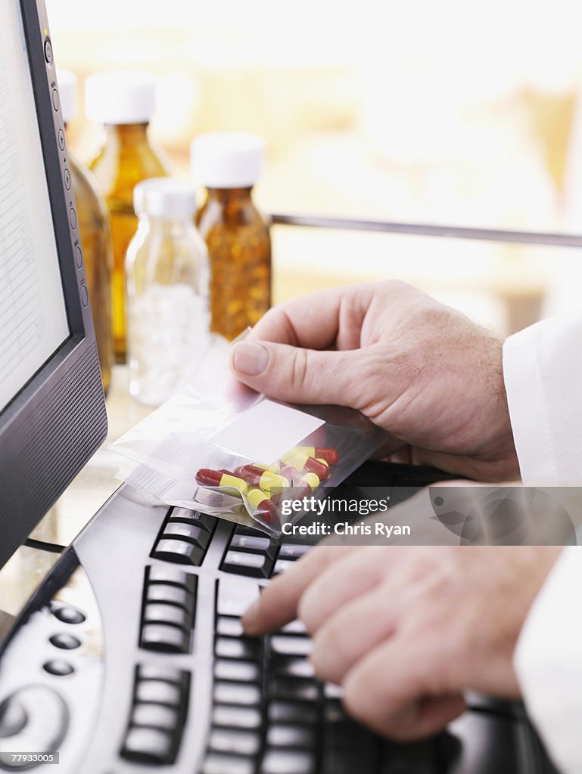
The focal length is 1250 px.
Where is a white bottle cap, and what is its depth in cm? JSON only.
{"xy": [228, 159], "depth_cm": 59.8}
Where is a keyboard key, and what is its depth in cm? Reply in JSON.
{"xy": [149, 746], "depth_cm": 37.3}
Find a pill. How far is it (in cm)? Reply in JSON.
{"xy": [261, 478], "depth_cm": 47.2}
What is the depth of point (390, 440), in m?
0.540
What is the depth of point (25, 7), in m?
0.455
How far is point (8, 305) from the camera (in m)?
0.443
